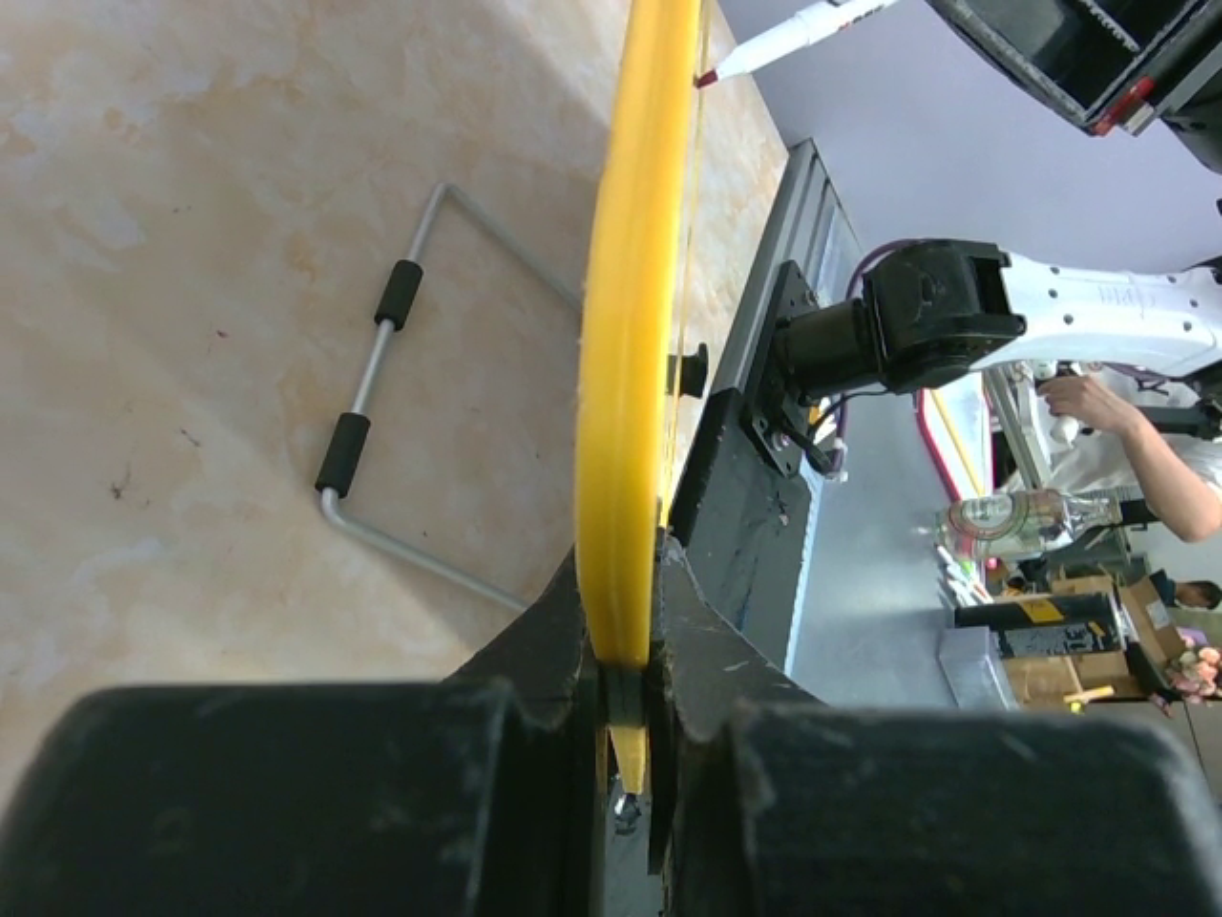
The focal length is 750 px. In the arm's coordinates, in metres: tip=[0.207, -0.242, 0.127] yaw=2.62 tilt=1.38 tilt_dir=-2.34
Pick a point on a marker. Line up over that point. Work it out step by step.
Marker: at (739, 58)
Where the gripper would land: (310, 620)
Gap right in the image ≈ 0.031 m
Gap up in the image ≈ 0.154 m
Image right, in the arm's axes = (cos(yaw), sin(yaw)) = (cos(2.62), sin(2.62)) = (-0.867, 0.498)
Image up, in the arm's axes = (-sin(yaw), cos(yaw)) = (-0.498, -0.867)
Move = gap right * image right + gap up * image up = 0.031 * (-0.867, 0.498) + 0.154 * (-0.498, -0.867) = (-0.104, -0.118) m
New position = tip + move = (0.207, -0.242) + (-0.104, -0.118) = (0.103, -0.360) m
Length of the move = sqrt((-0.104)^2 + (-0.118)^2) = 0.157 m
Already lined up (within 0.02 m)? 0.157 >= 0.02, so no
